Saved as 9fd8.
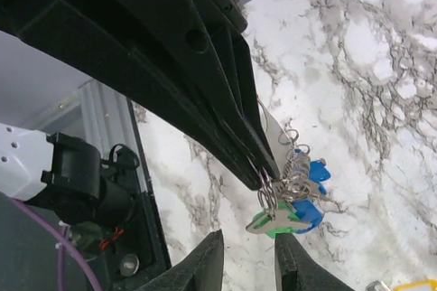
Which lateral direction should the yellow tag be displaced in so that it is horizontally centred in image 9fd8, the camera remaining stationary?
left
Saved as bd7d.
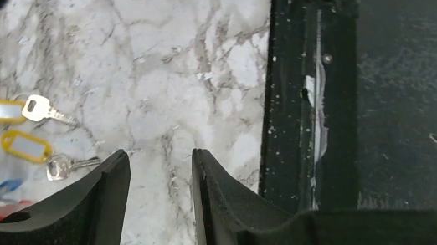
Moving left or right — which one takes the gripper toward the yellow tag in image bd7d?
left
